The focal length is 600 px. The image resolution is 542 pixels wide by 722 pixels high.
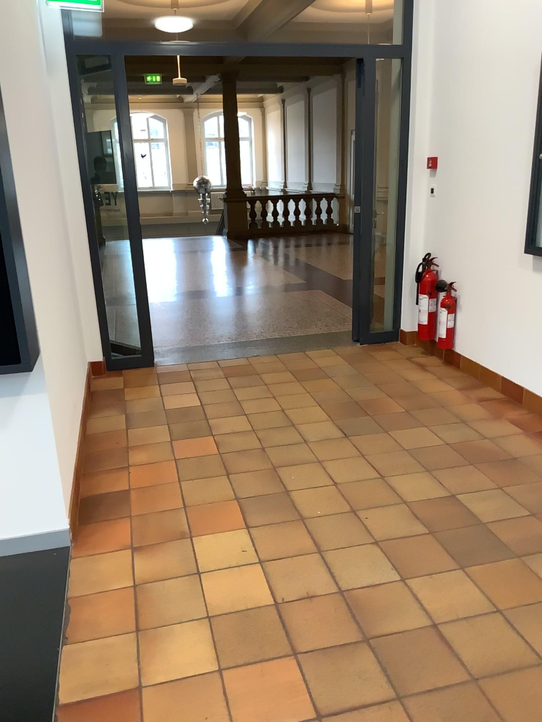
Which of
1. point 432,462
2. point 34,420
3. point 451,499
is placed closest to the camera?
point 34,420

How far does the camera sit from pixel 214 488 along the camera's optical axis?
9.77ft

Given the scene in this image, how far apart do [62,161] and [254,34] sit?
1636 millimetres

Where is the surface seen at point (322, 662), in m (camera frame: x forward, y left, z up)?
(1.93, -0.17, -0.99)

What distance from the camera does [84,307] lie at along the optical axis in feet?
13.5

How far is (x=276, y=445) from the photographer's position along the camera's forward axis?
343 cm

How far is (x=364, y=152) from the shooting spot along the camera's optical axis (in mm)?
4812

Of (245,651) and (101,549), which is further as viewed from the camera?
(101,549)

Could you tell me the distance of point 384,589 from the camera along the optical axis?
7.38ft

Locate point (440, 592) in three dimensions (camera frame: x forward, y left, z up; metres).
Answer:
(2.23, -0.63, -0.89)

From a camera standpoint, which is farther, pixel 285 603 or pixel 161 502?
pixel 161 502

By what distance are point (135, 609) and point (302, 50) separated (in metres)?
4.01

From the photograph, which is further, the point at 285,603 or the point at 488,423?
the point at 488,423

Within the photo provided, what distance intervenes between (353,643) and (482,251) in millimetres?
2968

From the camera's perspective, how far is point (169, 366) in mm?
4703

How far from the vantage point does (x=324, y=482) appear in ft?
9.91

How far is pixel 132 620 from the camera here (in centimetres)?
212

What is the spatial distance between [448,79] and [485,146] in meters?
0.75

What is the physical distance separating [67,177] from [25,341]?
240cm

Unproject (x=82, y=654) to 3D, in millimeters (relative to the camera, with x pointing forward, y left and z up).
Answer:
(1985, 621, -997)

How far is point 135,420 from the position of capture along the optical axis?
3.79 meters

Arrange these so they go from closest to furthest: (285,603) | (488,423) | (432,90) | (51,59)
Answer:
(285,603)
(488,423)
(51,59)
(432,90)

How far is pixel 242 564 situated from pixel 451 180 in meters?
3.31
